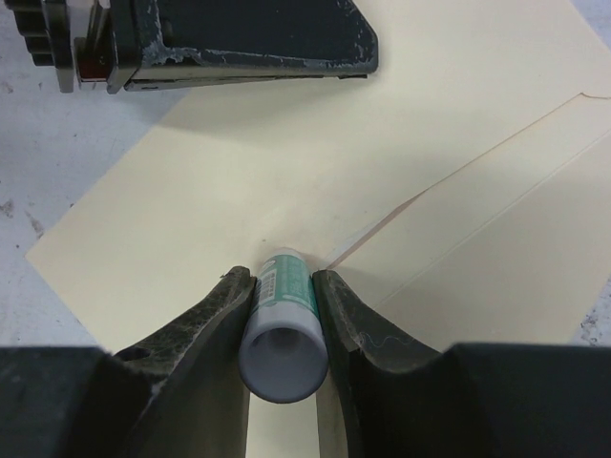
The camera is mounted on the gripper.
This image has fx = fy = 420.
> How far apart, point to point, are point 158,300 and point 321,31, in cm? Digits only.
12.2
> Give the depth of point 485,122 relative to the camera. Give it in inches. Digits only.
5.8
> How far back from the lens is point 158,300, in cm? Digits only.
17.2
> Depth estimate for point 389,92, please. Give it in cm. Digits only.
15.0
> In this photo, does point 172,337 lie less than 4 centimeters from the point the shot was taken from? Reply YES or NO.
NO.
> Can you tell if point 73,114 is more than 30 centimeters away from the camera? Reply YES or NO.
NO.
